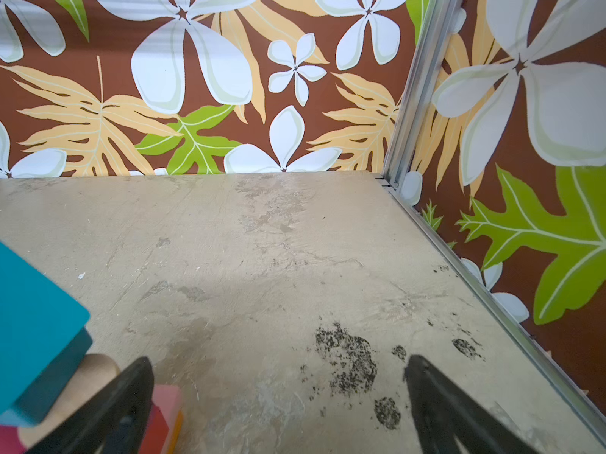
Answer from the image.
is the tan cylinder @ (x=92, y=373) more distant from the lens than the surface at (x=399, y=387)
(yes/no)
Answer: no
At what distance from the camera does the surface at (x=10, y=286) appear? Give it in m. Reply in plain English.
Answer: Measured from the camera, the surface at (x=10, y=286) is 0.063 m away.
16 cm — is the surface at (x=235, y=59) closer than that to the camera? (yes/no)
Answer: no
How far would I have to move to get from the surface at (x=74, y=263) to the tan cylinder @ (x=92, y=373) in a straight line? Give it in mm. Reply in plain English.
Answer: The distance from the surface at (x=74, y=263) to the tan cylinder @ (x=92, y=373) is 245 mm.
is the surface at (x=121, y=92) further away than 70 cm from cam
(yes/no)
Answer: no
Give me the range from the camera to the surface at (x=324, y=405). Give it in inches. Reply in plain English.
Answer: The depth of the surface at (x=324, y=405) is 7.4 in.
